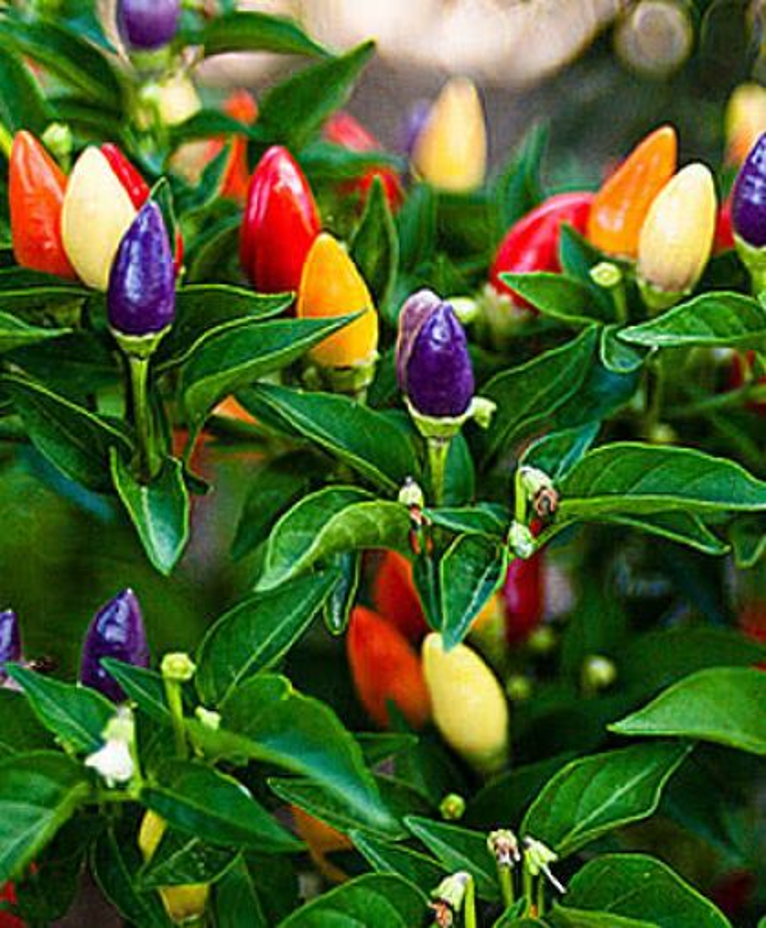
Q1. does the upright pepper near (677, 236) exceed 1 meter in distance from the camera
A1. no

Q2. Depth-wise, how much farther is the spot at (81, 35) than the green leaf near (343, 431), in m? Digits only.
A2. 0.083

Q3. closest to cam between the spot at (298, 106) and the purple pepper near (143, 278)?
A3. purple pepper near (143, 278)

